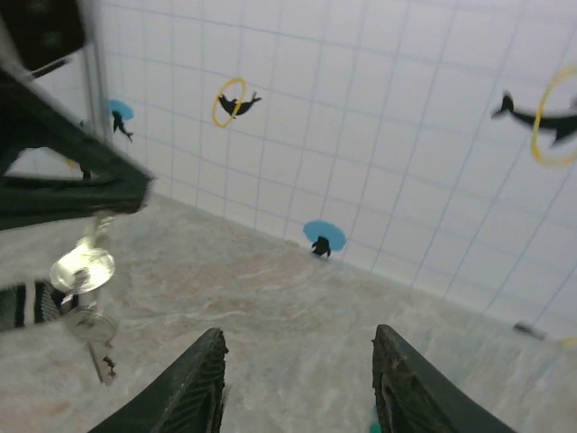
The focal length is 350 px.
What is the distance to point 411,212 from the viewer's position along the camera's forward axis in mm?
616

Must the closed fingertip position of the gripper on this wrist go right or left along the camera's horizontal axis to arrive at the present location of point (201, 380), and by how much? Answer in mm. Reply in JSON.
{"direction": "left", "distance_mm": 21}

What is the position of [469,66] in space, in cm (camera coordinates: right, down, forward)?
(25.4, -21.6, 50.1)

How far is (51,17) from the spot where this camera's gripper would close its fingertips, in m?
0.191

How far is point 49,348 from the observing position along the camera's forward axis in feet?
1.404

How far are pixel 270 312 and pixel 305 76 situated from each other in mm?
395

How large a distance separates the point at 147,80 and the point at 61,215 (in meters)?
0.698

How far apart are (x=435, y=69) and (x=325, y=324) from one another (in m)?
0.414

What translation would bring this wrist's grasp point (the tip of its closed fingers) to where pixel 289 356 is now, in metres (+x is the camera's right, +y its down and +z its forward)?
(-0.005, 0.152, 0.376)

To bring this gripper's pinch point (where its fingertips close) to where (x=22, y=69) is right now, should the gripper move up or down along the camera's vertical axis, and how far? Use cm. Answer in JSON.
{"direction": "up", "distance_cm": 10.7}

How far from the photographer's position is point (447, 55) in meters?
0.506

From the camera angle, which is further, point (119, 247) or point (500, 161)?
point (119, 247)

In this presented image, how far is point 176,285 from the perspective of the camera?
558 mm

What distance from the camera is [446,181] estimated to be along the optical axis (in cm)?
57.3

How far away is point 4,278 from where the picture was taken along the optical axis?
1.703 ft

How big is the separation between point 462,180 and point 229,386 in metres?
0.457

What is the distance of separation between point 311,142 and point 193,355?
23.35 inches

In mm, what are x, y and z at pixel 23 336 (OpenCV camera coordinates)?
(-337, 150, 438)

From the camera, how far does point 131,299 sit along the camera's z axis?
51.9cm

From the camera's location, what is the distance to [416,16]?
0.504 metres

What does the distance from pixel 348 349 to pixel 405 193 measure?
27.8 cm

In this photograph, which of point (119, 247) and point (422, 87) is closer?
point (422, 87)

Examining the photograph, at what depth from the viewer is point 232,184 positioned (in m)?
0.750

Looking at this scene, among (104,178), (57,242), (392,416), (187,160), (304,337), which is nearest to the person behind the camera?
(392,416)

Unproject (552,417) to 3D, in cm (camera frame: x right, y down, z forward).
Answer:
(33.2, 25.5, 44.6)

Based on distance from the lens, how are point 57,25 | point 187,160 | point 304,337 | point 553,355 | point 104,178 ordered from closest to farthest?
point 104,178 → point 57,25 → point 304,337 → point 553,355 → point 187,160

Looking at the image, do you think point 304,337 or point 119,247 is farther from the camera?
point 119,247
